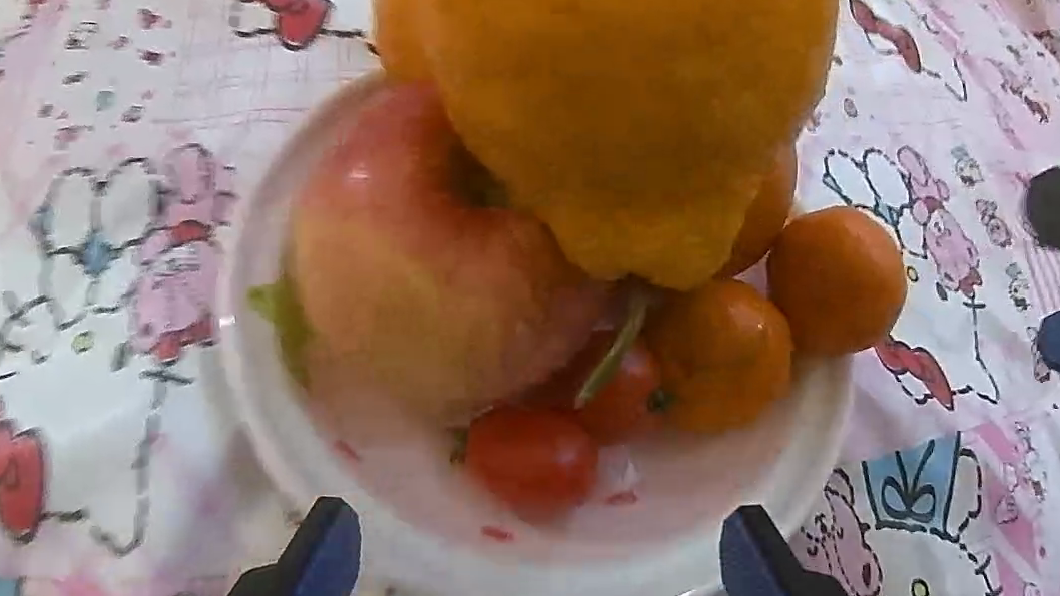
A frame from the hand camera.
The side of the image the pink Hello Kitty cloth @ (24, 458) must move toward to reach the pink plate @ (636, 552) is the right.
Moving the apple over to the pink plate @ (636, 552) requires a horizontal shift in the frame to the right.
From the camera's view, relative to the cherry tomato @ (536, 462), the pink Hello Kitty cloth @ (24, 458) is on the left.
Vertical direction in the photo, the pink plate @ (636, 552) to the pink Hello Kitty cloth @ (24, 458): up.
